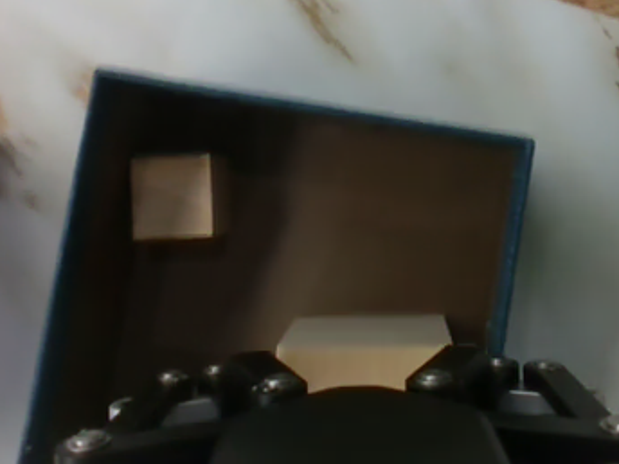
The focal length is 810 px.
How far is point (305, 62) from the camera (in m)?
0.336
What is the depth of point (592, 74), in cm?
32.9
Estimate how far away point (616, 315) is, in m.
0.323
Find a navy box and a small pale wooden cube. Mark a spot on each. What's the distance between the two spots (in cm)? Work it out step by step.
Navy box: pixel (378, 198), depth ≈ 32.9 cm
Small pale wooden cube: pixel (179, 180), depth ≈ 30.4 cm
Gap in the image plane ≈ 7.5 cm
Depth gap = 32.9 - 30.4 = 2.5 cm
Total distance = √(gap in the image plane² + depth gap²) = √(7.5² + 2.5²) = 7.9 cm
